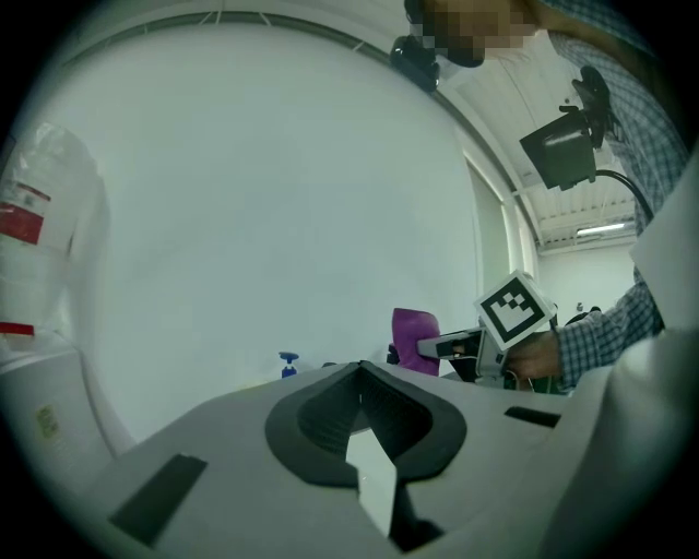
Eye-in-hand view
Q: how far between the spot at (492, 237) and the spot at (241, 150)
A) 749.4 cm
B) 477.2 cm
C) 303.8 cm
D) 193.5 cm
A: D) 193.5 cm
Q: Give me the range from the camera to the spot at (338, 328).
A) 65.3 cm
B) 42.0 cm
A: B) 42.0 cm
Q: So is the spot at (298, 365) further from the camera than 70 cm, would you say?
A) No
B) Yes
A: A) No
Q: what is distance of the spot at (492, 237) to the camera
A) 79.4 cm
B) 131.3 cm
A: B) 131.3 cm
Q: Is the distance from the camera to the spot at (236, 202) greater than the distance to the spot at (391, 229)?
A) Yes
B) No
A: B) No
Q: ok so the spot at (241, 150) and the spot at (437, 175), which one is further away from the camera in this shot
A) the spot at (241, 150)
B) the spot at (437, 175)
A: B) the spot at (437, 175)
